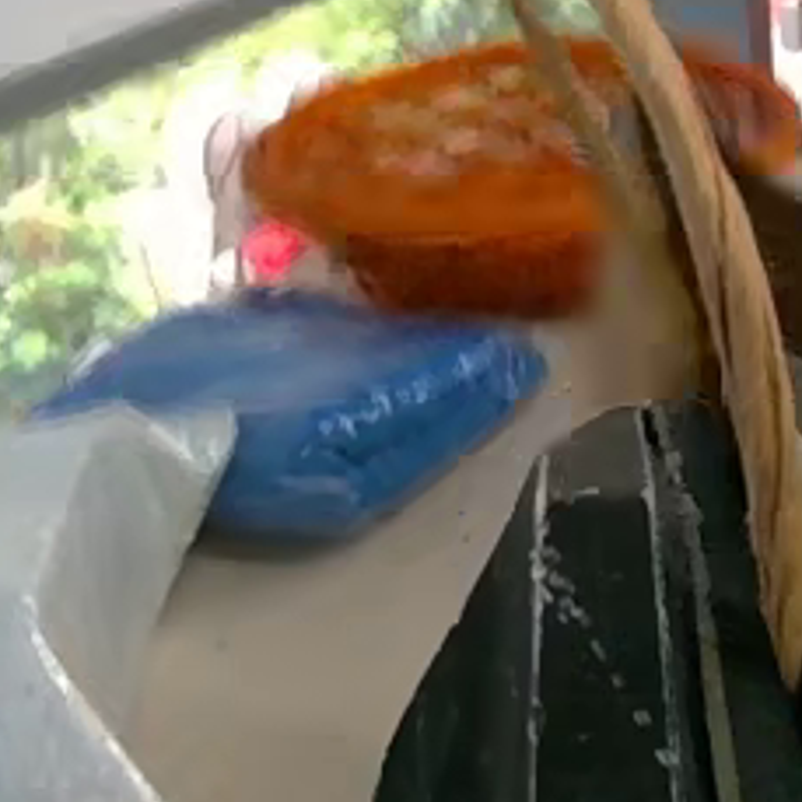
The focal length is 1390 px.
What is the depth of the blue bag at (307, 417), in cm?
52.4
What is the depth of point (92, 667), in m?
0.399
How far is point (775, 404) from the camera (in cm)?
7.0
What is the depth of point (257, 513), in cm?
47.3
